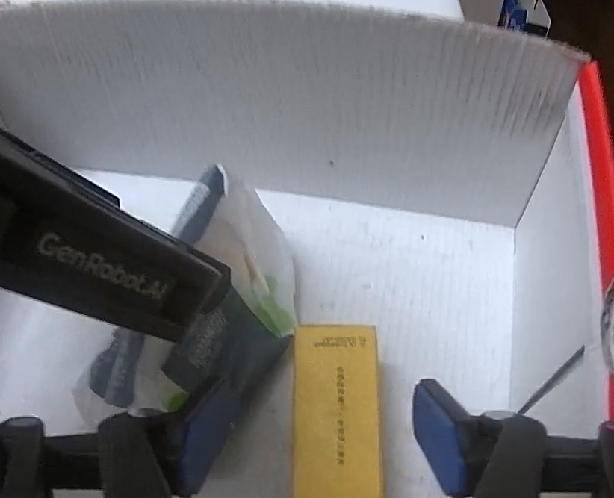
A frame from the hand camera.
distance from camera to the yellow carton @ <337, 424> (mm)	183
viewer distance to point <571, 401> (mm)	144
lens-to-point <7, 264> distance (mm)	84
depth of point <65, 467> (mm)	81
less depth (point <32, 444> vs point <48, 418>)	point <32, 444>
point <391, 350> depth value (mm)	233
